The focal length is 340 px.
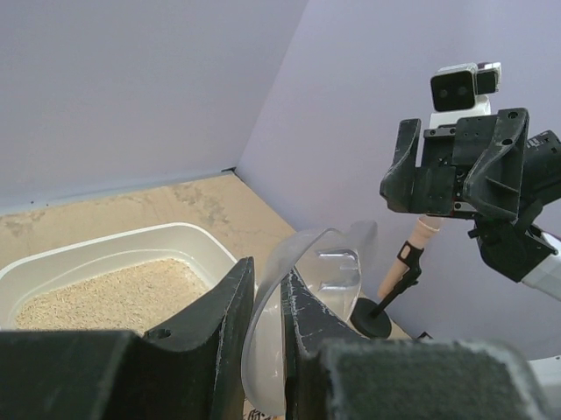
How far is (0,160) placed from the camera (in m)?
0.576

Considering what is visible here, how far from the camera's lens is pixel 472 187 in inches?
9.77

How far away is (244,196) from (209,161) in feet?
0.478

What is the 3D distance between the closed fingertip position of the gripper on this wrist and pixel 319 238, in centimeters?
3.9

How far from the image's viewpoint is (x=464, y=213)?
327mm

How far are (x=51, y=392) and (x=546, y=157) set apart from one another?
44.2 centimetres

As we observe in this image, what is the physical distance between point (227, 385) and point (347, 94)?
0.862 metres

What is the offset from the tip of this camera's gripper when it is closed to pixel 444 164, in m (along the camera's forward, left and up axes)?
(0.206, -0.173, 0.074)

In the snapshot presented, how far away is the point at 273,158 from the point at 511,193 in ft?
2.590

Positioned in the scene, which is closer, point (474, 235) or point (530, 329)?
point (474, 235)

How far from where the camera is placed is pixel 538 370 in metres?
0.453

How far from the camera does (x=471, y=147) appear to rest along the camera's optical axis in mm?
327

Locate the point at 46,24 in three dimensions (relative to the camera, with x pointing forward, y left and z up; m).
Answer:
(0.502, 0.355, 0.281)

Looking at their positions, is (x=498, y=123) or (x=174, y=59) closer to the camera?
(x=498, y=123)

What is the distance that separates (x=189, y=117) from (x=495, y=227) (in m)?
0.692

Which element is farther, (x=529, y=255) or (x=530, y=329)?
(x=530, y=329)

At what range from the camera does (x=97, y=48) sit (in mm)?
574

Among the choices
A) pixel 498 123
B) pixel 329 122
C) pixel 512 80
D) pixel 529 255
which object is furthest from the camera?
pixel 329 122

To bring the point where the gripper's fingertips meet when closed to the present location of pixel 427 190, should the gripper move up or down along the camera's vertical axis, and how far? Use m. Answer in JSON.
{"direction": "up", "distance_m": 0.047}

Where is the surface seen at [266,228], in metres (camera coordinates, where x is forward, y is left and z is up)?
(0.921, 0.054, -0.043)

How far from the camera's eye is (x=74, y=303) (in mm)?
528

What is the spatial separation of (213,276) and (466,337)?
0.611m

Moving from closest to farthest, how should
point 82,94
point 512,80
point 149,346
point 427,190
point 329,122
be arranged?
point 149,346, point 427,190, point 82,94, point 512,80, point 329,122

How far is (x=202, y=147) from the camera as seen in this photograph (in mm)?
933

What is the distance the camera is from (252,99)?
0.954 meters

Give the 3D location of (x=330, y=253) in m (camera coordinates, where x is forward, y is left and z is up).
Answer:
(0.191, -0.025, -0.023)

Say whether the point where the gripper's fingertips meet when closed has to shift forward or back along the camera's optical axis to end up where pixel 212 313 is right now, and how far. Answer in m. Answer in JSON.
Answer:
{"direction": "back", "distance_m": 0.060}
